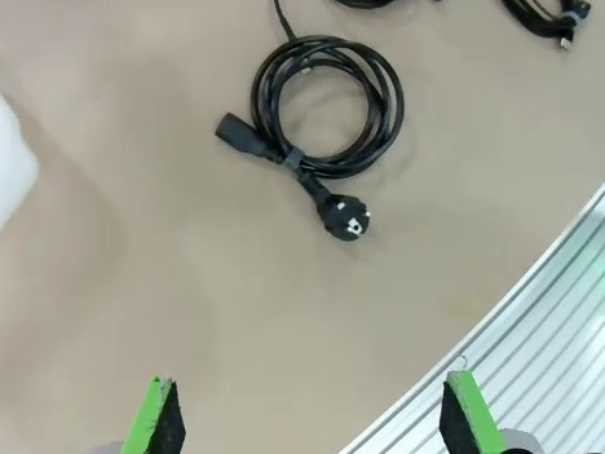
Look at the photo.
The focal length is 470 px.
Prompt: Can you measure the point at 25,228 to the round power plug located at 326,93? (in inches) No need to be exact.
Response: Estimated: 12 in.

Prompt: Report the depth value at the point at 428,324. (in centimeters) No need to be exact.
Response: That's 41 cm.

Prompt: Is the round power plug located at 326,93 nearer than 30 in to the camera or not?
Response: Yes

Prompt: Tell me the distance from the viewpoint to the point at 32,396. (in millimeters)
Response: I'd estimate 355 mm.

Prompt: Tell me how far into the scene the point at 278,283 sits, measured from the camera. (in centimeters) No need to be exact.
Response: Maybe 40 cm.

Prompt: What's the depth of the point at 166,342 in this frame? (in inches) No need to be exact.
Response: Estimated at 15 in.

